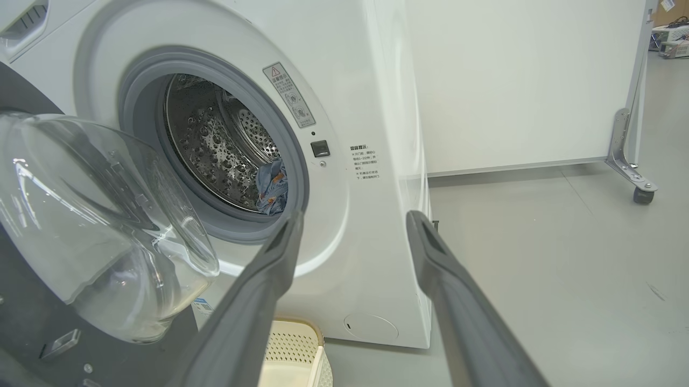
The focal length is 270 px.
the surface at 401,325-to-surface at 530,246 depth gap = 195 mm.
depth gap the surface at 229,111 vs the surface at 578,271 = 156 mm.
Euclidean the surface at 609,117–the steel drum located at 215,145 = 1090 mm.
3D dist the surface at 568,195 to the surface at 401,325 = 692 mm.
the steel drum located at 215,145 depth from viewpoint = 693 mm.
